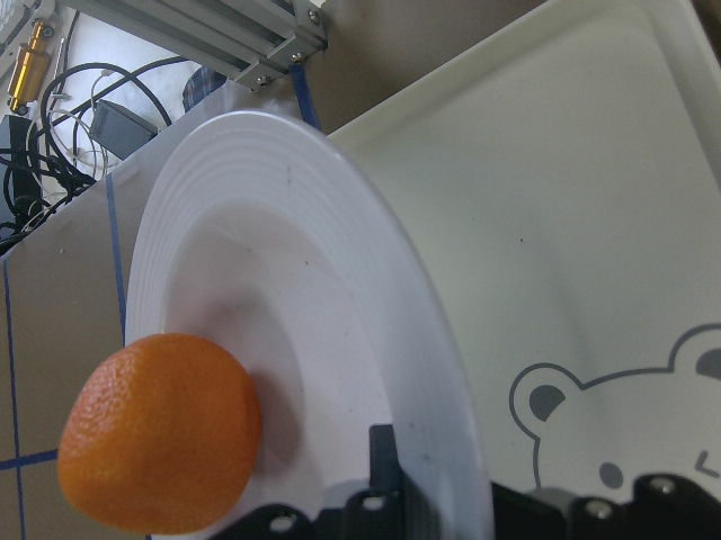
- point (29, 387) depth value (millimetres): 559
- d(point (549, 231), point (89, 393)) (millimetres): 210
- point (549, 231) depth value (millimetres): 240
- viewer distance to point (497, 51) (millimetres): 255
